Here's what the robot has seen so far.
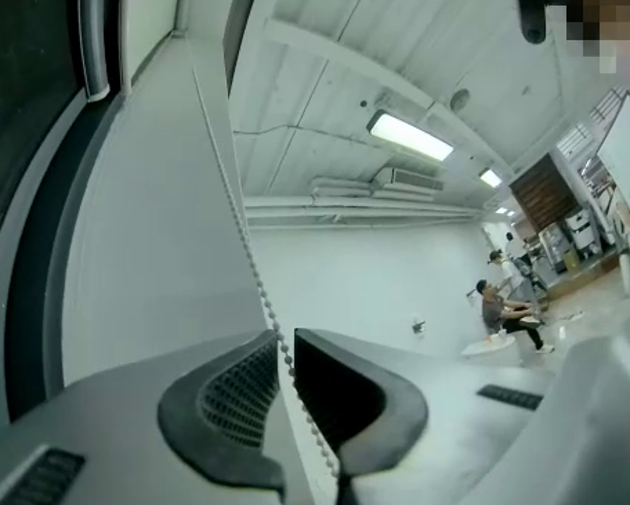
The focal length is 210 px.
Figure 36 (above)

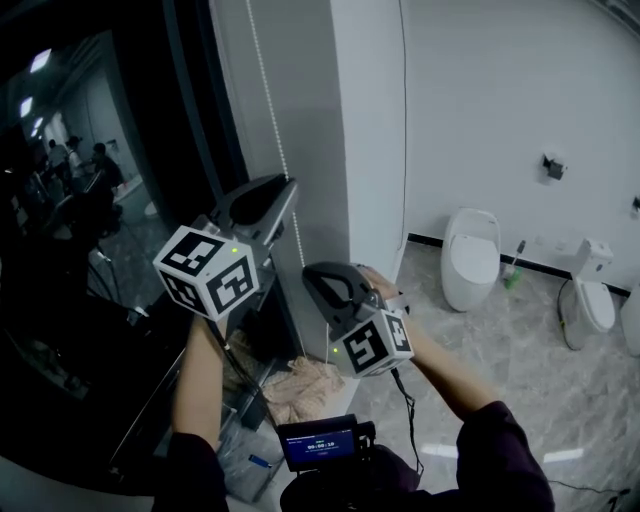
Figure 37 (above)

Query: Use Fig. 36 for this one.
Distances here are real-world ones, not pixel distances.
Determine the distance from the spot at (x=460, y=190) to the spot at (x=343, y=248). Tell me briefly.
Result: Roughly 280 centimetres.
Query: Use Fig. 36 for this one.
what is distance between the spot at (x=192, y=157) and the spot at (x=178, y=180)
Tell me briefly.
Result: ~6 centimetres
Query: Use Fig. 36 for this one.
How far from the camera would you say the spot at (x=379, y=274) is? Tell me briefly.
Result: About 260 centimetres.
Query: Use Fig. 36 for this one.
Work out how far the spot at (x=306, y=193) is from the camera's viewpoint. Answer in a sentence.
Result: That's 233 centimetres.
